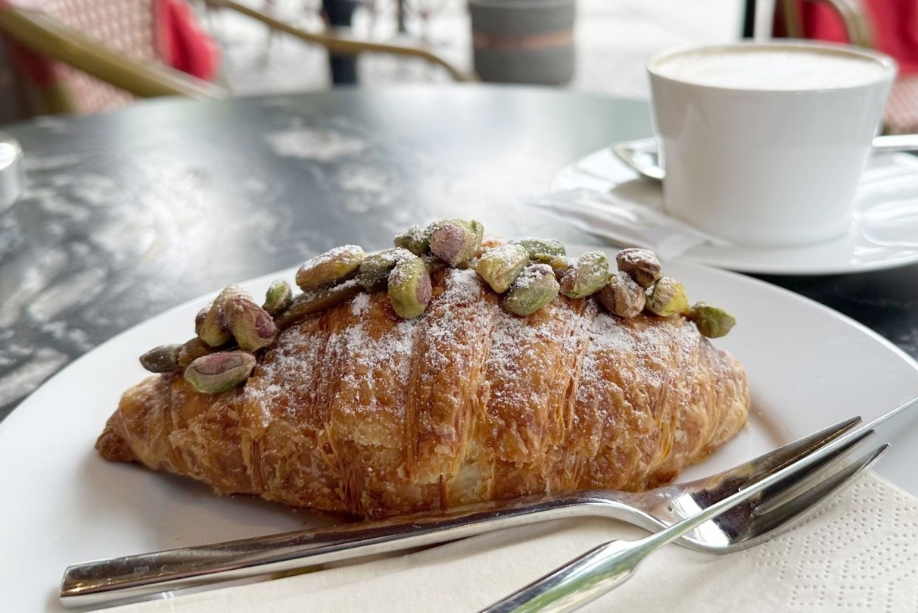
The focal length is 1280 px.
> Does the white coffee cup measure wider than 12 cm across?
no
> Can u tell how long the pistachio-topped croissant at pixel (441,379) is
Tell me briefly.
Somewhere around 16.8 cm.
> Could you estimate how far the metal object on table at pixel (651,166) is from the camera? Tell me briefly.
I'd estimate 53.4 cm.
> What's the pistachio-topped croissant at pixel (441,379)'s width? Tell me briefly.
Around 7.5 cm across.
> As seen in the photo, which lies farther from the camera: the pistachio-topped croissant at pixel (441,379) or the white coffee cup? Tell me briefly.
The white coffee cup.
